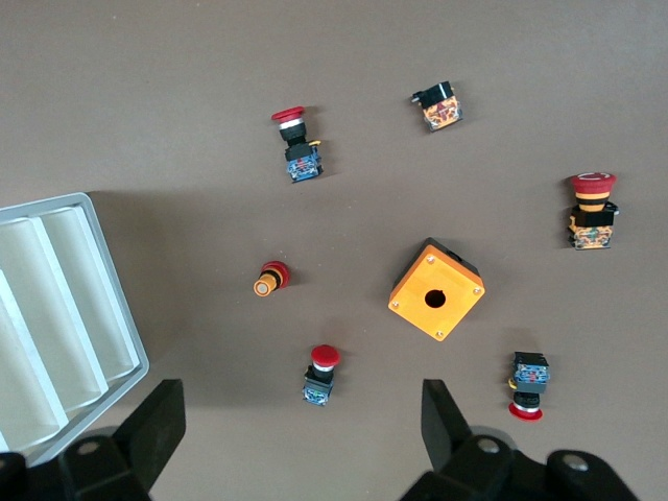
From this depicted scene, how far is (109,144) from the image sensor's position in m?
0.522

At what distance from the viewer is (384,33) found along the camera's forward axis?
41.6 centimetres

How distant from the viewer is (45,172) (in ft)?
1.828

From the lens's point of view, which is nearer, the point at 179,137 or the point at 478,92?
the point at 478,92

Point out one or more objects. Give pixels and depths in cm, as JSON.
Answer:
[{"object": "red-capped button", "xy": [320, 373], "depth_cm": 53.0}]

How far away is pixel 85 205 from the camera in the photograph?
54.8cm

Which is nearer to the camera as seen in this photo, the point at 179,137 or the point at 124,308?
the point at 179,137

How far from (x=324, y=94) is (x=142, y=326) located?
43.0 centimetres

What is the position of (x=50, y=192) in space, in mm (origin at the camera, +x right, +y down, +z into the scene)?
(-404, -89, 566)

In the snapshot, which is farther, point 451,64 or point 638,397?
point 638,397

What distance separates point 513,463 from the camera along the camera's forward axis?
10.1 centimetres

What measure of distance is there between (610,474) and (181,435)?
13.4 cm

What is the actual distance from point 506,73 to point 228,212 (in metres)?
0.354

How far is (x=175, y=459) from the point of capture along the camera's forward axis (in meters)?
0.687

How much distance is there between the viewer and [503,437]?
0.538 metres

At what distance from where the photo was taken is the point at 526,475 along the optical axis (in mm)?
102

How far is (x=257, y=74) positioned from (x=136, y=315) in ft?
1.286

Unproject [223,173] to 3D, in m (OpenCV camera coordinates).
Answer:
(-0.141, -0.101, 0.502)
